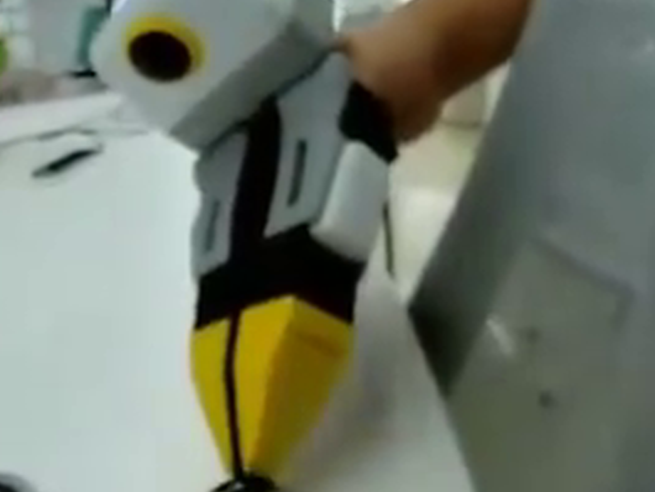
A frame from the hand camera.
**Question:** Tell me: the spot at pixel (164, 367) or the spot at pixel (248, 310), which is nearer the camera? Reply in plain English.
**Answer:** The spot at pixel (248, 310) is closer to the camera.

**Question:** The spot at pixel (16, 330) vs the spot at pixel (263, 406): is the first one farther from the camera? (Y/N)
**Answer:** Y

**Question:** Is the spot at pixel (569, 87) at a shallower depth than the spot at pixel (641, 233)? (Y/N)
**Answer:** N

